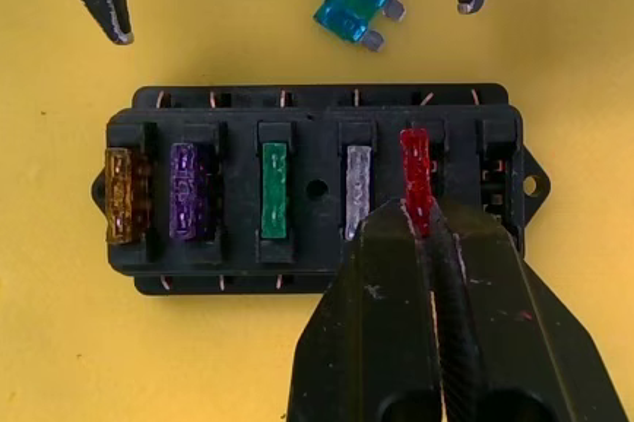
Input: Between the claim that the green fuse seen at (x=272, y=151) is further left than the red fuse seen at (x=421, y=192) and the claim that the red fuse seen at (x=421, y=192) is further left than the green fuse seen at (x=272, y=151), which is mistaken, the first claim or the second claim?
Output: The second claim.
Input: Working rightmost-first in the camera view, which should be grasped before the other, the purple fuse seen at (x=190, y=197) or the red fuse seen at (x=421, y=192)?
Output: The red fuse.
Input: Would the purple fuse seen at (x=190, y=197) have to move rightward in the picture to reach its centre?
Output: Yes.
